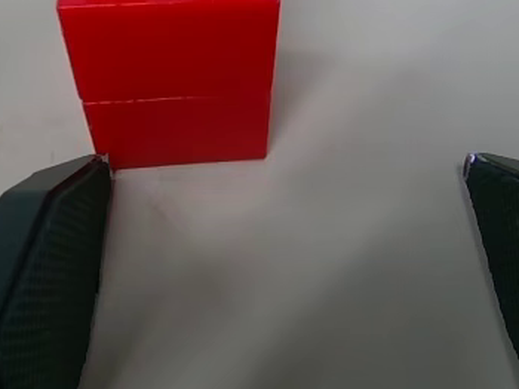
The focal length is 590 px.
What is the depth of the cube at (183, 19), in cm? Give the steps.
Actual span ≈ 3.1 cm
Endpoints: (60, 23), (279, 16)
Span in pixels = √((279 − 60)² + (23 − 16)²) = 219 px
Distance = focal length × actual span ÷ span in pixels = 590 × 3.1 ÷ 219 = 8.4 cm
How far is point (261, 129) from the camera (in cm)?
10.0
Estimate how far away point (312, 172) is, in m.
0.106
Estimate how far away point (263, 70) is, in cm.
9.0
